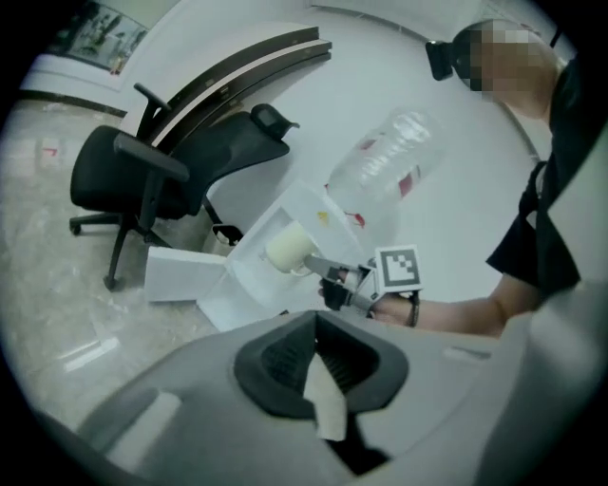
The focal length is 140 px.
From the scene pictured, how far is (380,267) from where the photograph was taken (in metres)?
0.20

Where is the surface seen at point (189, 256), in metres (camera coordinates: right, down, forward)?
(-0.406, 0.052, 0.402)

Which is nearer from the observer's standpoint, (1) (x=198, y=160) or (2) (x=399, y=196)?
(2) (x=399, y=196)

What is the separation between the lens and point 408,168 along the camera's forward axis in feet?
1.18

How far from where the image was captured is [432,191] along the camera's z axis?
0.66 m

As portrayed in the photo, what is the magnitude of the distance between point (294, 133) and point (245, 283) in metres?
0.94

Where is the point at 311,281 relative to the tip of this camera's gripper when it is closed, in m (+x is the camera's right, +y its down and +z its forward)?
(0.000, 0.075, 0.335)

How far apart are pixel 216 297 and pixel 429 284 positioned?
1.23 meters

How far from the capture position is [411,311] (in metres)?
0.18

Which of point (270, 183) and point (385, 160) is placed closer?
point (385, 160)

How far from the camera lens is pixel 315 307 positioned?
3.038 feet

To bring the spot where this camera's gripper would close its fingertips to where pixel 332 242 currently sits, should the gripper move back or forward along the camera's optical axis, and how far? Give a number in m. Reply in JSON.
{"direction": "forward", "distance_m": 0.288}

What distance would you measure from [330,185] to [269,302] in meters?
0.48

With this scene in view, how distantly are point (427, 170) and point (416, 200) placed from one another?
390 millimetres

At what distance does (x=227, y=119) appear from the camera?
1.987 feet

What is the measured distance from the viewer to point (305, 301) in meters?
0.94

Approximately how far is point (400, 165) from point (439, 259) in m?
0.70

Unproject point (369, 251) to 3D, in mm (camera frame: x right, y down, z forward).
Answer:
(354, 57, 796)

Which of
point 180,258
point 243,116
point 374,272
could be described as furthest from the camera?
point 243,116

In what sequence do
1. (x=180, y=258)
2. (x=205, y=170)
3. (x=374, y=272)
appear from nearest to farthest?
(x=374, y=272) < (x=180, y=258) < (x=205, y=170)

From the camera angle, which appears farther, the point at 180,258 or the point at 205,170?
the point at 205,170

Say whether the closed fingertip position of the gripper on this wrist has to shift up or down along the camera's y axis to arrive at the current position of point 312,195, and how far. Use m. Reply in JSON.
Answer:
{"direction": "up", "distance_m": 0.185}

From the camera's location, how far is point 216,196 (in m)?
1.05

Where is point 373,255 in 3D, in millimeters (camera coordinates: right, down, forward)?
(383, 85, 793)

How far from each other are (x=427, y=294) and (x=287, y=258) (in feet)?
3.19

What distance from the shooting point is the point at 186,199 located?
498 millimetres

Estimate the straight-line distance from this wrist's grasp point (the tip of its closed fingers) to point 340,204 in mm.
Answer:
398
